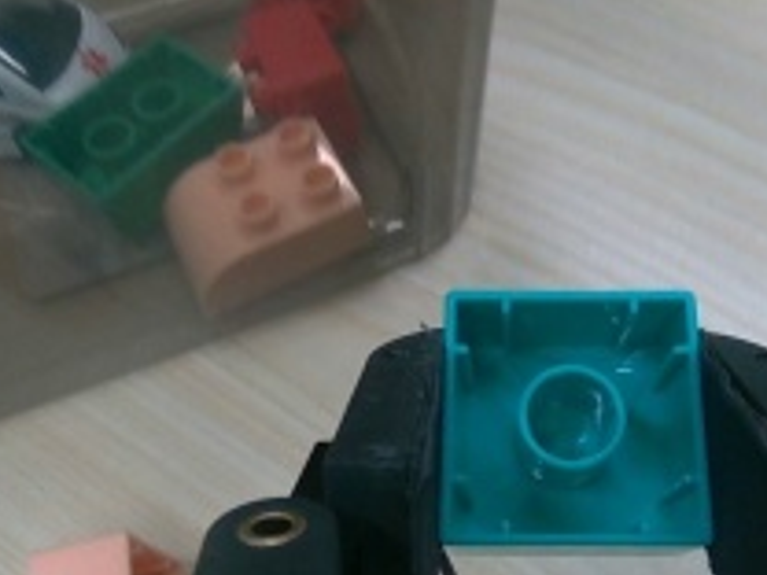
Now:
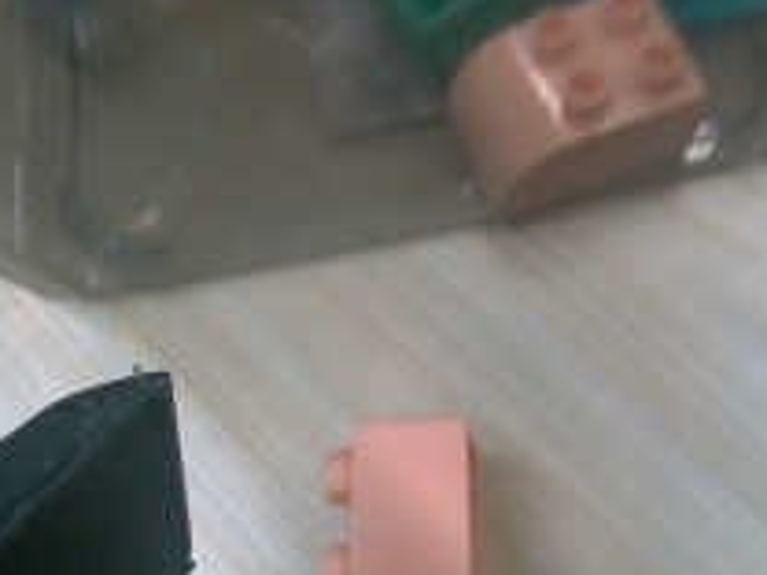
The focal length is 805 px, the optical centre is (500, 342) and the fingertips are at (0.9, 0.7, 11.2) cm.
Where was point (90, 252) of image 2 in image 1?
out of view
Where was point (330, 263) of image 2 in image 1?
[41, 411]
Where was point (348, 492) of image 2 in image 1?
out of view
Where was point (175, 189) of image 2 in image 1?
out of view
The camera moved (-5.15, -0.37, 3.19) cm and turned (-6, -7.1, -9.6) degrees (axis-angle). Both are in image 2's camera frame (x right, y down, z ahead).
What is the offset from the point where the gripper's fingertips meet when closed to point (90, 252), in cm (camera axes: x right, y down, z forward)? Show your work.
In image 1: out of view, so can't triangulate
Depth ≈ 15.3 cm
Right of the camera = (x - centre x) × depth / focal length = (90 - 500) × 15.3 / 805 = -7.8 cm
Down from the camera = (y - centre y) × depth / focal length = (252 - 342) × 15.3 / 805 = -1.7 cm
From the fingertips = (right, down, depth) - fingertips = (-7.8, -1.7, 15.3) - (0.9, 0.7, 11.2) = (-8.7, -2.4, 4.1) cm
Would closing now pinch that exact spot? no
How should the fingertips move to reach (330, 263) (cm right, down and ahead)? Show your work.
In image 1: (41, 411)
Lens distortion: small
Without the rotation = (41, 411) rotated by (6, 7.1, 9.6) degrees = (166, 260)
Parallax in x = 166 - 330 = -164 px
Pixels from centre = 166 - 500 = -334 px
Depth = (focal length × move right - pixels from centre × move ahead) / parallax = (805 × (-5.15) - (-334) × 3.19) / (-164) = (-4145.75 - (-1065.46)) / (-164) = -3080.29 / (-164) = 18.8 cm
Right of the camera = (x - centre x) × depth / focal length = (330 - 500) × 18.8 / 805 = -4.0 cm
Down from the camera = (y - centre y) × depth / focal length = (263 - 342) × 18.8 / 805 = -1.8 cm
From the fingertips = (right, down, depth) - fingertips = (-4.0, -1.8, 18.8) - (0.9, 0.7, 11.2) = (-4.9, -2.5, 7.6) cm
Would closing now pinch that exact spot? no
